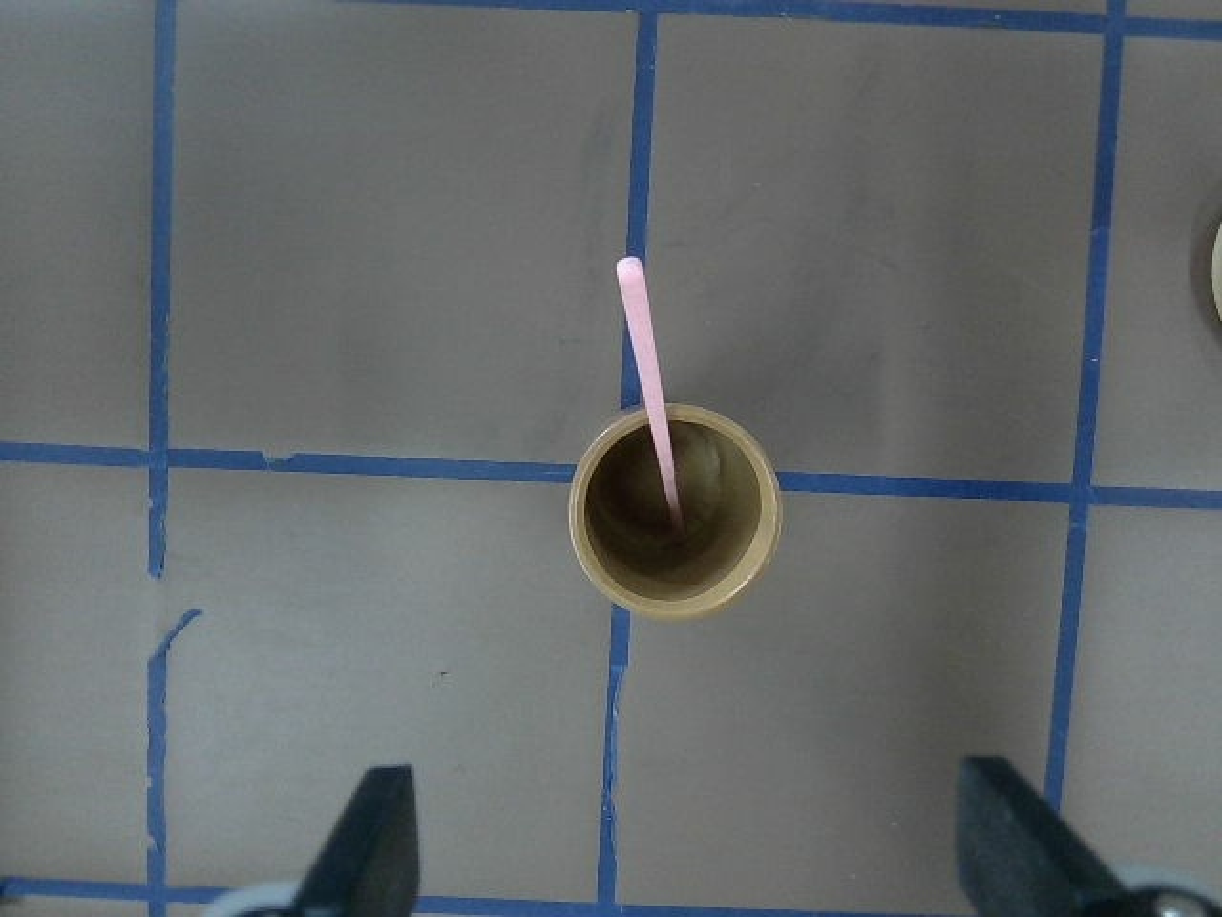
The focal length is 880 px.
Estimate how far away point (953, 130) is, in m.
0.45
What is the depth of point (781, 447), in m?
0.46
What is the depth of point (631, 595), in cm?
33.8
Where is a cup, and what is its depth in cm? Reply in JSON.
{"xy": [669, 574], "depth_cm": 39.2}
